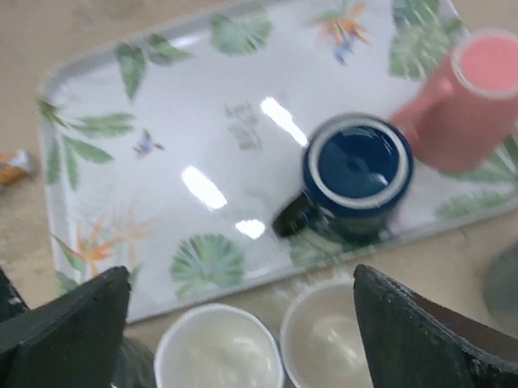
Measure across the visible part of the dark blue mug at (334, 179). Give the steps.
Actual span ≈ 7.4 cm
Endpoints: (302, 165), (395, 207)
Apparent span = √((395 - 302)² + (207 - 165)²) = 102 px
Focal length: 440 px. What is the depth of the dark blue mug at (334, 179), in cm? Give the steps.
Depth = focal length × actual span / apparent span = 440 × 7.4 / 102 = 31.9 cm
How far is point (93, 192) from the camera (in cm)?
45.1
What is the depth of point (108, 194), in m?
0.45
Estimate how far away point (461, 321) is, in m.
0.10
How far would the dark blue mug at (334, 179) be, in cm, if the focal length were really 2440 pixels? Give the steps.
Depth = focal length × actual span / apparent span = 2440 × 7.4 / 102 = 177.0 cm
